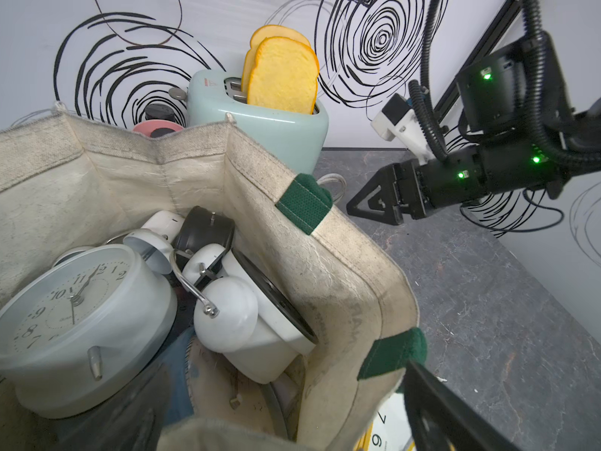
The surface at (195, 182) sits 25.2 cm from the camera.
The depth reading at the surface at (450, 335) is 42.6 cm.
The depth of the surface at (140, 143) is 20.0 cm.
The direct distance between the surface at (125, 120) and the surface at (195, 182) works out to 35.6 cm.
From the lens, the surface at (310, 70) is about 37.9 cm away.
